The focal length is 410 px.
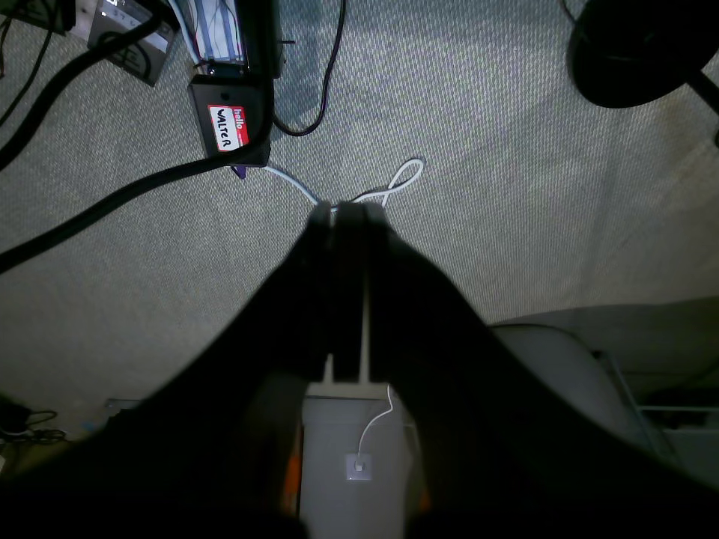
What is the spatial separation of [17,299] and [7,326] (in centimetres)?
11.8

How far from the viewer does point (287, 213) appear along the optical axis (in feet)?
2.17

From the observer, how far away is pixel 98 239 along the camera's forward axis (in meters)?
0.69

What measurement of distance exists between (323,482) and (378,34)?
40.46 inches

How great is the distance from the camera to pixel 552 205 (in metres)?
0.67

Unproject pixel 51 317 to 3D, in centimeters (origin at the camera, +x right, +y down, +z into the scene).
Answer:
(-63.7, 10.0, 83.7)

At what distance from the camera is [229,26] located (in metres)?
0.40

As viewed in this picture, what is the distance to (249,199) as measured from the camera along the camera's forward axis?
2.093ft

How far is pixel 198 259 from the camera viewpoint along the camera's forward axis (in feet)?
2.39

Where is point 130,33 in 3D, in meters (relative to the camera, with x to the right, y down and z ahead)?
(-0.243, -0.251, 0.431)

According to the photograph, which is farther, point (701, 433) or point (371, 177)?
point (701, 433)

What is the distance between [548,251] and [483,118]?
0.31 metres

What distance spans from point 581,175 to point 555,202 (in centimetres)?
5.6

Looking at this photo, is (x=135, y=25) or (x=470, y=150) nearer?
(x=135, y=25)

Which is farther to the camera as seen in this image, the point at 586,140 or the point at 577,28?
the point at 586,140

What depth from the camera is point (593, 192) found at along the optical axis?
0.65m

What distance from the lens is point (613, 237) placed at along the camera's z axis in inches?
28.40

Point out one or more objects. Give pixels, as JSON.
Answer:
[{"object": "tagged black box", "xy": [228, 128]}, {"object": "thick black cable", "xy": [25, 246]}]
